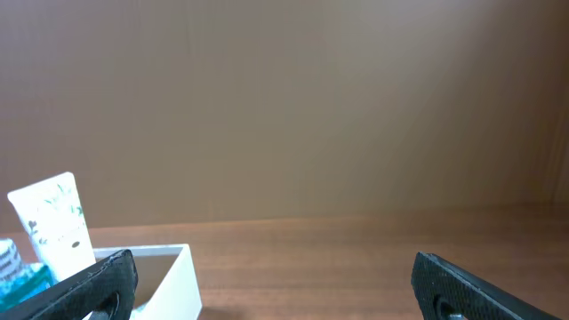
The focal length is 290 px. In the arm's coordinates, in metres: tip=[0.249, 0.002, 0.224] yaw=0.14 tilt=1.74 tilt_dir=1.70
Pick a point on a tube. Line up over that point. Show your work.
Tube: pixel (46, 204)
Going straight down, the gripper lands: below the image
Gap right in the image ≈ -0.282 m
Gap up in the image ≈ 0.222 m
Image right, in the arm's axes = (cos(yaw), sin(yaw)) = (cos(0.14), sin(0.14)) = (0.990, 0.140)
Image up, in the arm's axes = (-sin(yaw), cos(yaw)) = (-0.140, 0.990)
Move = gap right × image right + gap up × image up = -0.282 × (0.990, 0.140) + 0.222 × (-0.140, 0.990) = (-0.310, 0.180) m
New position = tip + move = (0.249, 0.002) + (-0.310, 0.180) = (-0.061, 0.182) m
Distance to move = √((-0.310)² + 0.180²) = 0.358 m
Already lined up (within 0.02 m)? 0.358 ≥ 0.02, so no
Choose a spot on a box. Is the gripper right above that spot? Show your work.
Box: pixel (166, 289)
Going straight down, the gripper lands: below the image
Gap right in the image ≈ -0.139 m
Gap up in the image ≈ 0.178 m
Image right, in the arm's axes = (cos(yaw), sin(yaw)) = (cos(0.14), sin(0.14)) = (0.990, 0.140)
Image up, in the arm's axes = (-sin(yaw), cos(yaw)) = (-0.140, 0.990)
Move = gap right × image right + gap up × image up = -0.139 × (0.990, 0.140) + 0.178 × (-0.140, 0.990) = (-0.163, 0.157) m
New position = tip + move = (0.249, 0.002) + (-0.163, 0.157) = (0.086, 0.159) m
Distance to move = √((-0.163)² + 0.157²) = 0.226 m
Lined up (within 0.02 m)? 0.226 ≥ 0.02, so no
